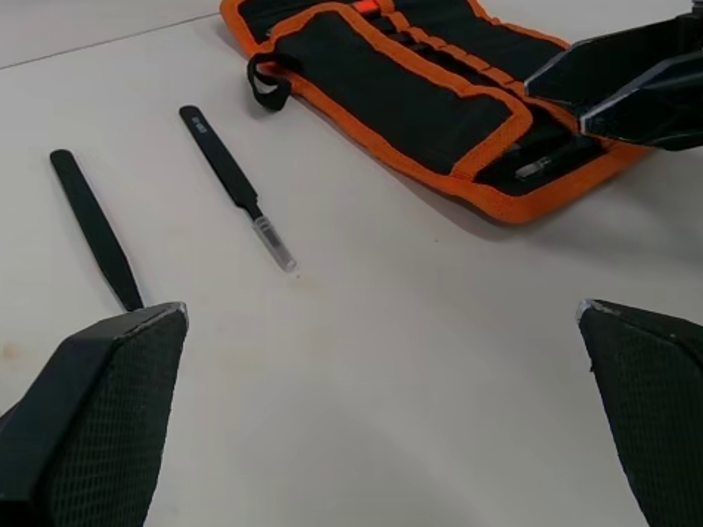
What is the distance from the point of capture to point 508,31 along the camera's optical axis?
332 millimetres

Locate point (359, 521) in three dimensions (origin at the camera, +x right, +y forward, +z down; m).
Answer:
(0.002, 0.138, 0.061)

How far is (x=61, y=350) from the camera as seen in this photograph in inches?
2.82

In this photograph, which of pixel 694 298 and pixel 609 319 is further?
pixel 694 298

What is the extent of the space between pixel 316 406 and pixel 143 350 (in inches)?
3.28

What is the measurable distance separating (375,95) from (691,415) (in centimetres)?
21.5

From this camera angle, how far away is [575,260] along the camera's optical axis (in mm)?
210

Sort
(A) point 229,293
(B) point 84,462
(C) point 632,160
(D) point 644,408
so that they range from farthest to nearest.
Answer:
1. (C) point 632,160
2. (A) point 229,293
3. (D) point 644,408
4. (B) point 84,462

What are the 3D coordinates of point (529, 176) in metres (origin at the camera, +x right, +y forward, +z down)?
(0.071, 0.233, -0.035)

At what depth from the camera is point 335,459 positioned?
147mm

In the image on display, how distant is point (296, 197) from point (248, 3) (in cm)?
15.3

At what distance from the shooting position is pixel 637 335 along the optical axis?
3.34 inches

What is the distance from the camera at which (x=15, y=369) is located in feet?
0.51

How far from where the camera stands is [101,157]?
0.727 ft

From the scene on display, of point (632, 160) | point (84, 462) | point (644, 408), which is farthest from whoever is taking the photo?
point (632, 160)

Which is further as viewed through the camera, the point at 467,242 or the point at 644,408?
the point at 467,242

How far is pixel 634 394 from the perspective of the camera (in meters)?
0.09

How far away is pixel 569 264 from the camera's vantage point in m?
0.21

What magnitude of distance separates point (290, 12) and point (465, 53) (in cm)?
9.8

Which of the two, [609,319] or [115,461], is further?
[609,319]

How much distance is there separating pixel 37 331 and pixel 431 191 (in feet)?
0.48

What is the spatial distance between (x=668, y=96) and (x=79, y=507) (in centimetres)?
18.8

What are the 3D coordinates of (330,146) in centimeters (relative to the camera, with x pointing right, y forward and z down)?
(-0.9, 24.5, -4.9)
